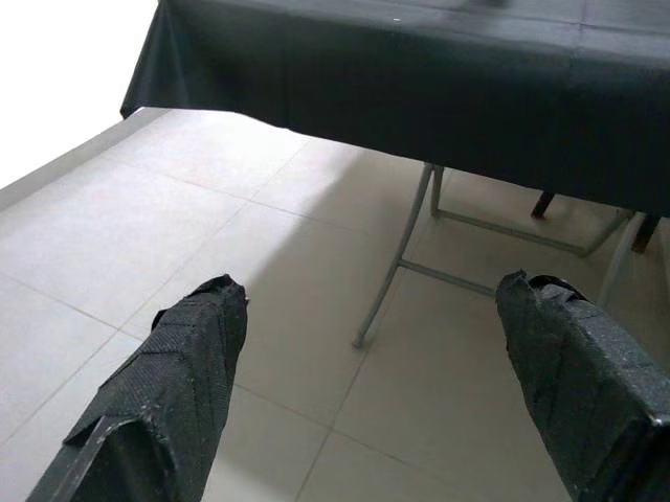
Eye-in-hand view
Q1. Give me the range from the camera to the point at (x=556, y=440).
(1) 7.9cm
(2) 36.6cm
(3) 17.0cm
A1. 1

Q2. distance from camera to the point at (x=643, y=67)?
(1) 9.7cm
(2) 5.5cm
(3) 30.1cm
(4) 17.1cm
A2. 3

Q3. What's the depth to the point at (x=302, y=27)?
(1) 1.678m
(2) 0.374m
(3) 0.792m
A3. 2

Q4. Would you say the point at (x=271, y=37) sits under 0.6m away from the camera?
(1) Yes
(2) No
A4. 1

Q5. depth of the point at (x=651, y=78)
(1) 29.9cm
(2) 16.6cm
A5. 1

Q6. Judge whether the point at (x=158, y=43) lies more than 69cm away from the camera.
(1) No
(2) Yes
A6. 1

